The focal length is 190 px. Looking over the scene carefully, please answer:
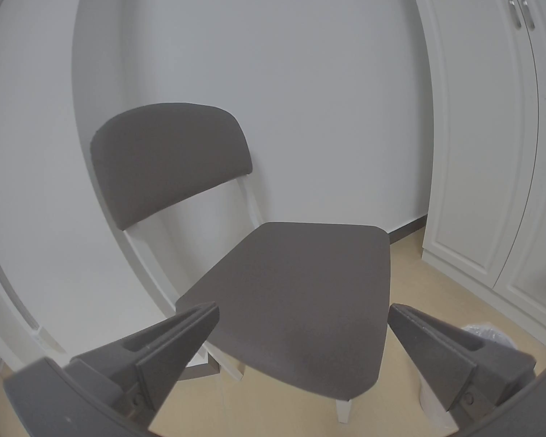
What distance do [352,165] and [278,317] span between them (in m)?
0.677

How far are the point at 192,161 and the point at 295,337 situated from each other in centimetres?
37.9

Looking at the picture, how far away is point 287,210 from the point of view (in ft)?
2.394

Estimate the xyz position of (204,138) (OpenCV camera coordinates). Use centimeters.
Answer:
(-16.2, -18.2, 40.4)

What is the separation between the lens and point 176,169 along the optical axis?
1.149ft

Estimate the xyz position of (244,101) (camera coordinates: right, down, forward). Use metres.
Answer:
(-0.103, -0.379, 0.549)

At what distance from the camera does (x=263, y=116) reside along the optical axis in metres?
0.583

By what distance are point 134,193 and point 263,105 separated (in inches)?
18.93

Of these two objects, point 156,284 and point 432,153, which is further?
point 432,153

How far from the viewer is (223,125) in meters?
0.453

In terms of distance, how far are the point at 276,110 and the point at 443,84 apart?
630 mm

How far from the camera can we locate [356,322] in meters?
0.222

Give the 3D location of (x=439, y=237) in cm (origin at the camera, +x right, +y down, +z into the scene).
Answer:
(74.4, 9.1, 63.9)

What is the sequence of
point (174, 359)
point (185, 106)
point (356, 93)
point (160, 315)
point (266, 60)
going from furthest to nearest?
point (356, 93) → point (266, 60) → point (160, 315) → point (185, 106) → point (174, 359)

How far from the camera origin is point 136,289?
0.393m

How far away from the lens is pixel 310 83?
56.6 cm

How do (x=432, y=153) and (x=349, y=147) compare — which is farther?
(x=432, y=153)

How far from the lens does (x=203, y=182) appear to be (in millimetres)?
406

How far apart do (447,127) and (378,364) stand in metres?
0.791

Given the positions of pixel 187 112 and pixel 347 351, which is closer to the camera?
pixel 347 351

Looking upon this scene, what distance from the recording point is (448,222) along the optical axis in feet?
1.885

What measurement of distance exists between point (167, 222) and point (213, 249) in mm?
194

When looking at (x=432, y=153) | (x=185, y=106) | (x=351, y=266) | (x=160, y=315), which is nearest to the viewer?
(x=351, y=266)
